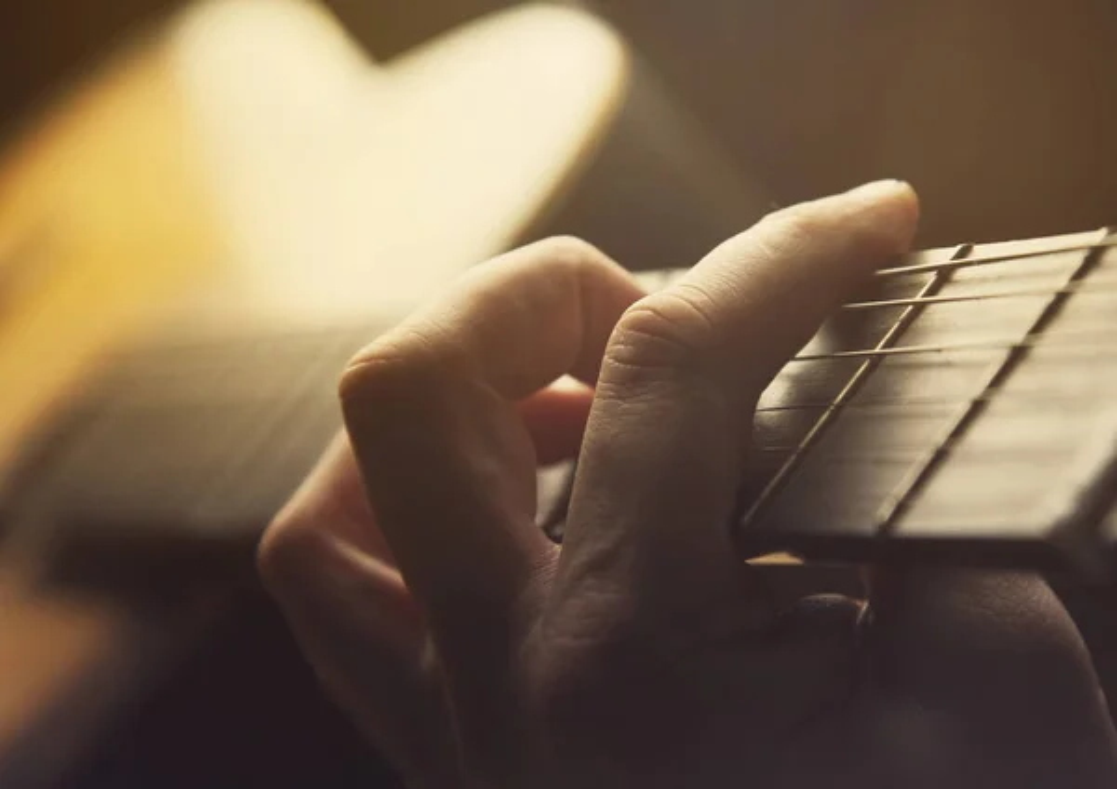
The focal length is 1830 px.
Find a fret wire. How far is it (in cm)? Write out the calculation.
Location: (976, 404)
Edges: (875, 531), (1106, 229)
Size in the image = √((1106 − 875)² + (531 − 229)²) = 380 px
True size ≈ 4.5 cm
Distance = focal length × true size / size in the image = 1830 × 4.5 / 380 = 21.7 cm
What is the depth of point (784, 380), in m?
0.245
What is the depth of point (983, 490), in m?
0.209
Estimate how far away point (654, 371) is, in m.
0.231
